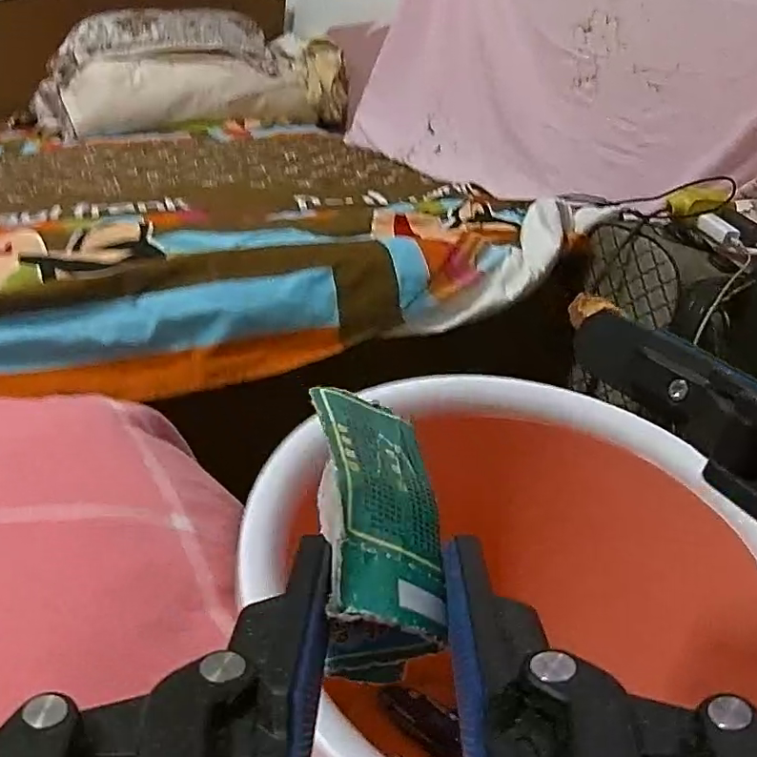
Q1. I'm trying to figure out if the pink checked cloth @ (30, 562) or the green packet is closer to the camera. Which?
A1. green packet

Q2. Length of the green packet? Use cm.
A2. 6.2

